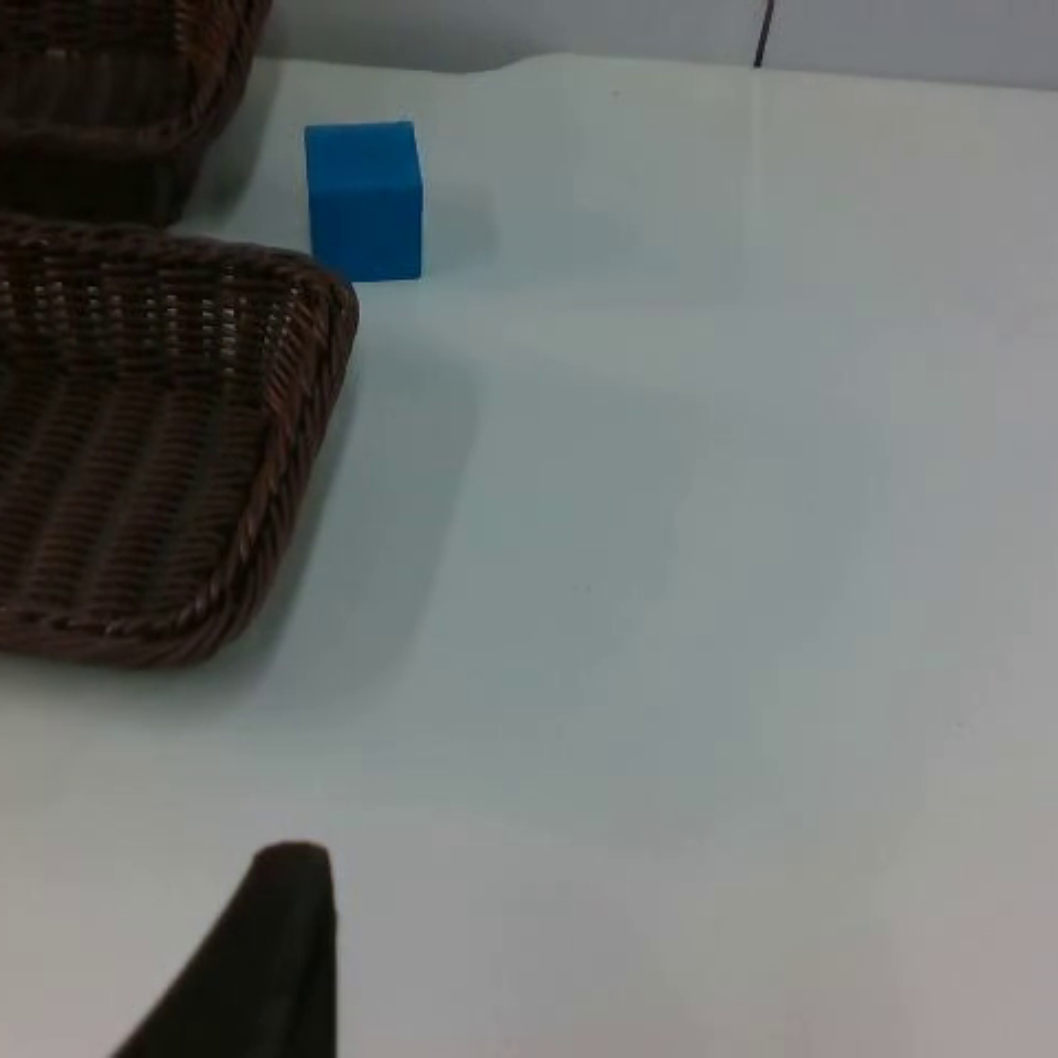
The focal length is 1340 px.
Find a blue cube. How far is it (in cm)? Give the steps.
Location: (366, 197)
Edge pixels: (361, 125), (370, 281)
Span in the image = √((370 − 361)² + (281 − 125)²) = 156 px
Actual span ≈ 6.6 cm
Depth = focal length × actual span ÷ span in the image = 1340 × 6.6 ÷ 156 = 56.7 cm
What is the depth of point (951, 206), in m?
0.641
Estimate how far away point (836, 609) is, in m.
0.485
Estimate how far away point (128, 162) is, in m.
0.562
